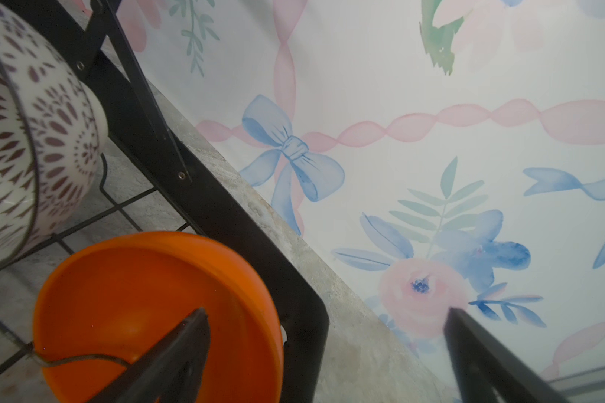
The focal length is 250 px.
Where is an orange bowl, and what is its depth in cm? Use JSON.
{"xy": [123, 290], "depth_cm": 11.7}
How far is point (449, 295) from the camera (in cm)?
35.2
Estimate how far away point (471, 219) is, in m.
0.304
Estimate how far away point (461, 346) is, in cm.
8.4
